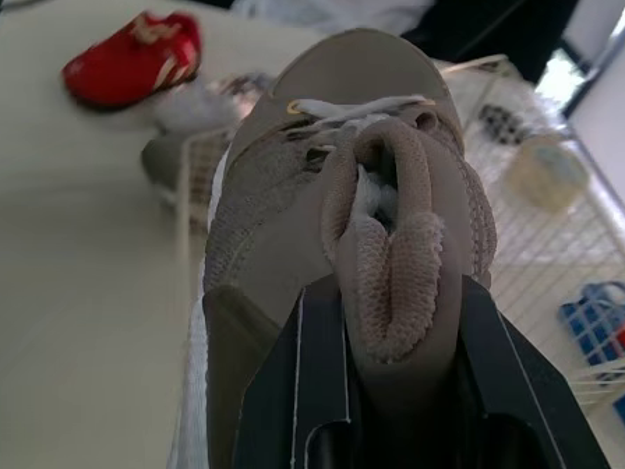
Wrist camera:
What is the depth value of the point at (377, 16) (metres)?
0.993
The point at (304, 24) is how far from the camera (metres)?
0.996
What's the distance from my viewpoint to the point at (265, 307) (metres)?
0.104
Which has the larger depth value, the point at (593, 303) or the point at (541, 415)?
point at (593, 303)
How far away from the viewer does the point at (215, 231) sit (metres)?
0.147
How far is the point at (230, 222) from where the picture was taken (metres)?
0.140
